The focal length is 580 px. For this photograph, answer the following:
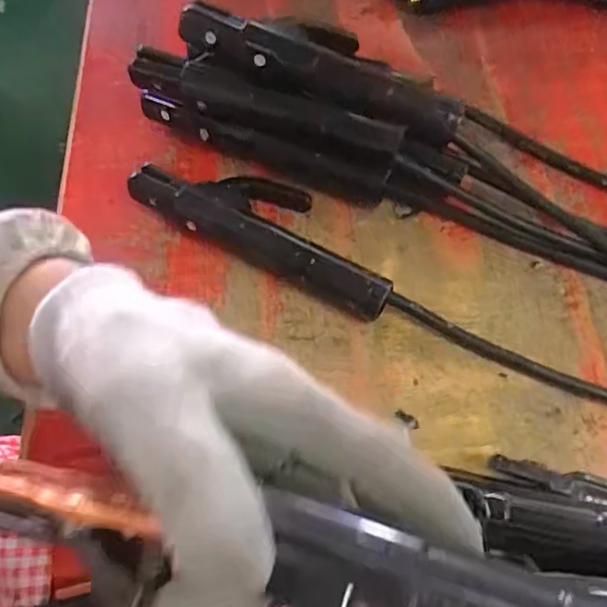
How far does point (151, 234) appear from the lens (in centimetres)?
41.4

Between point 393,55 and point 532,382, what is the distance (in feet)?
1.009

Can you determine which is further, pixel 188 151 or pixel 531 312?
pixel 188 151

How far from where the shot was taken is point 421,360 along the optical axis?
1.214 ft

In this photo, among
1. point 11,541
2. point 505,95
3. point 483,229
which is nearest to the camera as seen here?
point 11,541

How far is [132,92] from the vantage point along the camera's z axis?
448 mm

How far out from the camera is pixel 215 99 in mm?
393

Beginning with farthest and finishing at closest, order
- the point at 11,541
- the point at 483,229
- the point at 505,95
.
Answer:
the point at 505,95, the point at 483,229, the point at 11,541

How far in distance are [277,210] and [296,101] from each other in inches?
2.92

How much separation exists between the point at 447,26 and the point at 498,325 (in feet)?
0.884

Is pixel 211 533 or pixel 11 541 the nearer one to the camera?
pixel 211 533

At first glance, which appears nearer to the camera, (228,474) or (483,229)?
(228,474)

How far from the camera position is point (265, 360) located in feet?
0.618

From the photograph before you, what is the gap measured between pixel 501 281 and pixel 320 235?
125 millimetres

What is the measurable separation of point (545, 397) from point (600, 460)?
45mm

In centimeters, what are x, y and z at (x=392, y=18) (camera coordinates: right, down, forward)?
(7.7, -24.6, 50.2)

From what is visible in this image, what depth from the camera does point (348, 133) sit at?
0.386 meters

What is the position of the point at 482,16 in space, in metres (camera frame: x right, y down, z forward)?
(0.146, -0.234, 0.476)

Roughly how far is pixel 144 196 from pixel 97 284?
0.662ft

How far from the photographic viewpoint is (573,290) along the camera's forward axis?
1.278 feet

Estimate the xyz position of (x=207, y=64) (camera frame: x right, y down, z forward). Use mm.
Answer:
(-65, -160, 386)

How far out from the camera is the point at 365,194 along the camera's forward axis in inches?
16.31

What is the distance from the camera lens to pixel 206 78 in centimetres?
38.8
